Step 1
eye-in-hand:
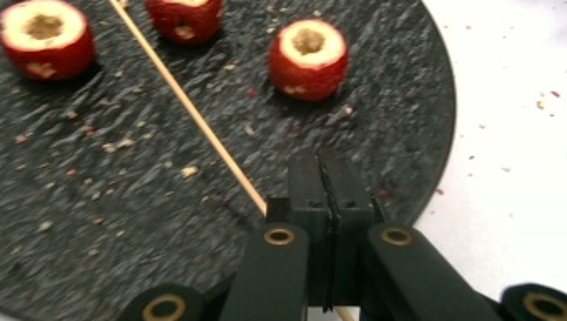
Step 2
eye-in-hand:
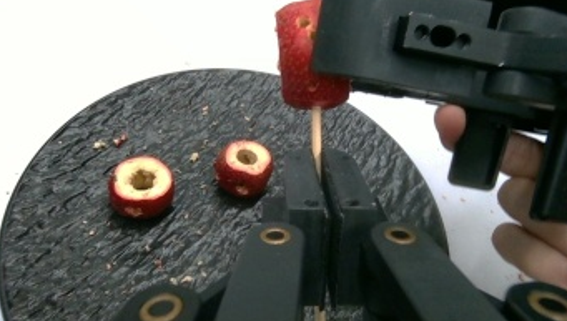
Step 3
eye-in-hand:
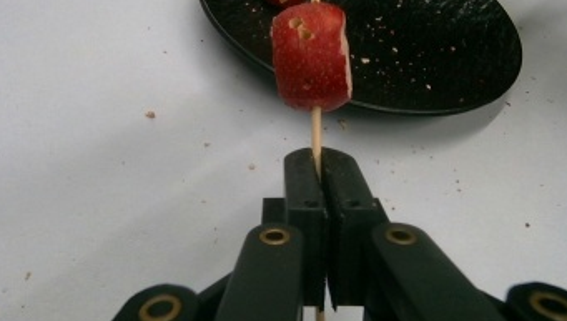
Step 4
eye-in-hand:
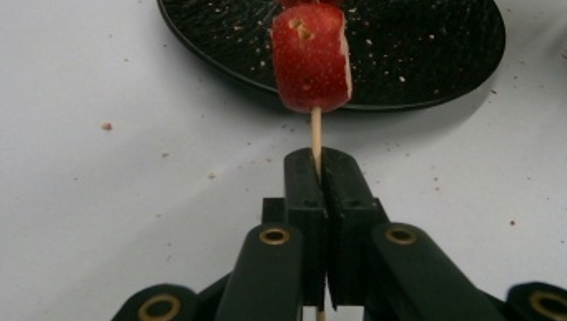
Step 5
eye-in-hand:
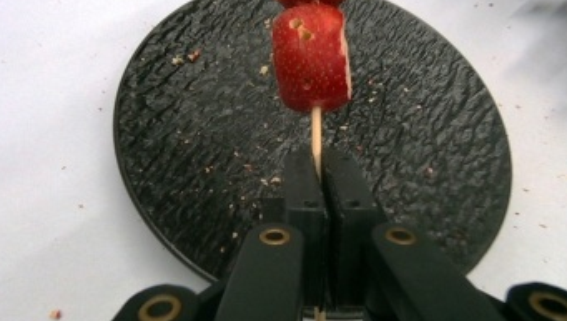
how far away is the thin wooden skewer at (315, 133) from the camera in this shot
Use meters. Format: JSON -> {"value_m": 0.101}
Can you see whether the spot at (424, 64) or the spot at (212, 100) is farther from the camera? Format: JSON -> {"value": "spot at (424, 64)"}
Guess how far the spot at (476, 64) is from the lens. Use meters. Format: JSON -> {"value_m": 0.261}
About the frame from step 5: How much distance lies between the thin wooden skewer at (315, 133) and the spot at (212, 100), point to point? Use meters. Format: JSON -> {"value_m": 0.109}
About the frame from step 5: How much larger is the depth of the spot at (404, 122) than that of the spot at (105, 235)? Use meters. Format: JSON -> {"value_m": 0.045}
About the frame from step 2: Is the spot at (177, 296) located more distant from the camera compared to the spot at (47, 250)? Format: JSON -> {"value": false}
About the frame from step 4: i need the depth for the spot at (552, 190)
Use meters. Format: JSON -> {"value_m": 0.174}
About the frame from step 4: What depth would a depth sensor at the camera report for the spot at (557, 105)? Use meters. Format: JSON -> {"value_m": 0.212}
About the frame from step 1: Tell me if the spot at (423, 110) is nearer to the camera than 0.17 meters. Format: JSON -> {"value": true}
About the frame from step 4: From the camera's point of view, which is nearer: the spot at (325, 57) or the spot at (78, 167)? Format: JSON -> {"value": "spot at (325, 57)"}
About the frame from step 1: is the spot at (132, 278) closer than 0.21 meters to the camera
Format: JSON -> {"value": true}
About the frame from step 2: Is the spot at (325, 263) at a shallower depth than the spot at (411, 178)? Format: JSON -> {"value": true}
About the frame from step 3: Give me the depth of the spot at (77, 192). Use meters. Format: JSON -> {"value_m": 0.146}
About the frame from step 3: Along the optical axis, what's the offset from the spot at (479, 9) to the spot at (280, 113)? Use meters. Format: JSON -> {"value_m": -0.064}
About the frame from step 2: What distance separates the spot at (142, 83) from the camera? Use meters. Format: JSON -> {"value_m": 0.219}
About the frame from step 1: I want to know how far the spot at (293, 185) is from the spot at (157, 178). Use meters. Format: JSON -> {"value_m": 0.057}
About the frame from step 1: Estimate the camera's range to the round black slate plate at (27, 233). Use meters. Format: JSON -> {"value_m": 0.102}
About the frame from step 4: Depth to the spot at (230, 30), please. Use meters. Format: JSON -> {"value_m": 0.197}
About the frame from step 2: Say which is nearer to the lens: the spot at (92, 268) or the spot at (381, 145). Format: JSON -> {"value": "spot at (92, 268)"}
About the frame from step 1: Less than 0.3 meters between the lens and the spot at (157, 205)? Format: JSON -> {"value": true}
